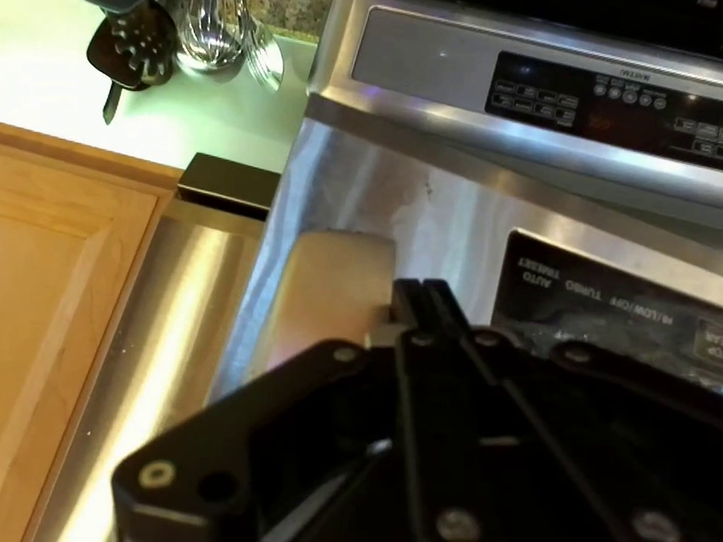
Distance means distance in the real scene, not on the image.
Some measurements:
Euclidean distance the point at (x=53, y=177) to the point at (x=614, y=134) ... 597 millimetres.
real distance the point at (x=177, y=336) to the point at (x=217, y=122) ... 506 millimetres.
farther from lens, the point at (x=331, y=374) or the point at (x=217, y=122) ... The point at (x=217, y=122).
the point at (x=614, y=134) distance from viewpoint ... 668 millimetres.
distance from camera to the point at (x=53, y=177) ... 412 millimetres.
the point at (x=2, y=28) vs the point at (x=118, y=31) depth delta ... 148 millimetres.
